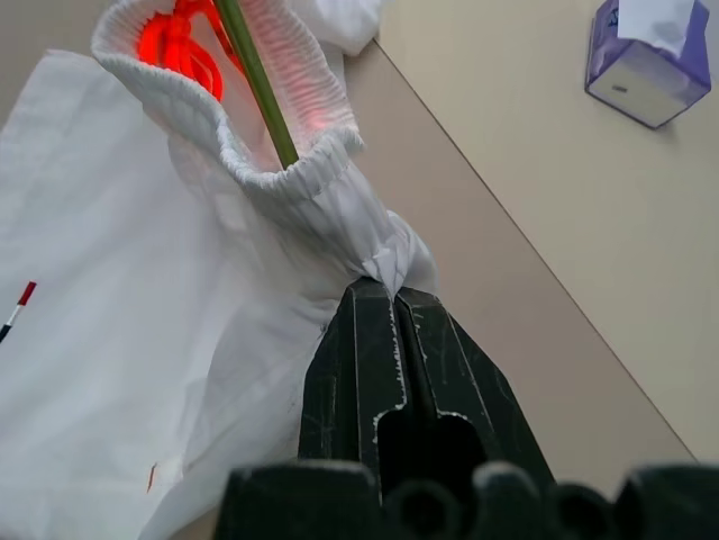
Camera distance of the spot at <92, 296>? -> Approximately 227mm.
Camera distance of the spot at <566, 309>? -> Approximately 336mm.
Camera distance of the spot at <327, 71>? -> Approximately 128mm.
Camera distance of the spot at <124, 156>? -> Approximately 257mm.
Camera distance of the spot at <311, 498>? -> Approximately 48mm.
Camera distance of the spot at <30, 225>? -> Approximately 232mm.
